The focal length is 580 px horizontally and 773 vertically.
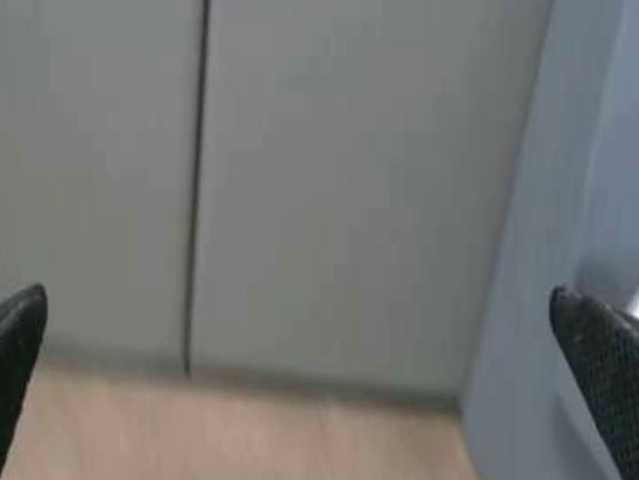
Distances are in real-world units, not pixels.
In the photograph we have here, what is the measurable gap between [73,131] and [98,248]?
0.128 metres

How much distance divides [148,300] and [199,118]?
0.218m

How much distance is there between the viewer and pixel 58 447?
0.617 meters

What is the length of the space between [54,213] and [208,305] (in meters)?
0.236

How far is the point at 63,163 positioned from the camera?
73.3 centimetres

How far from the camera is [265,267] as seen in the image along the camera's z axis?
0.819m

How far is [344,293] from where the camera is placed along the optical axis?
0.848 m

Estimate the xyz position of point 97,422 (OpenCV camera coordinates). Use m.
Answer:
(-0.276, 0.169, 0.671)

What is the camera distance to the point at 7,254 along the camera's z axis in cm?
75.9

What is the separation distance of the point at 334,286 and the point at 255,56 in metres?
0.271

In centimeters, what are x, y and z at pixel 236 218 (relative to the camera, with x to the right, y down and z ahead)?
(-11.8, -2.3, 79.2)

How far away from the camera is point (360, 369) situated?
0.891 metres

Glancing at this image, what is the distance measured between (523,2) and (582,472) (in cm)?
43.7

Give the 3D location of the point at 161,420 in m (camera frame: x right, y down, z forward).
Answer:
(-0.205, 0.174, 0.709)

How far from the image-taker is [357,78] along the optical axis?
759 mm

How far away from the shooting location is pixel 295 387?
2.802 ft

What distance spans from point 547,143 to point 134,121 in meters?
0.504

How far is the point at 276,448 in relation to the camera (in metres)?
0.725
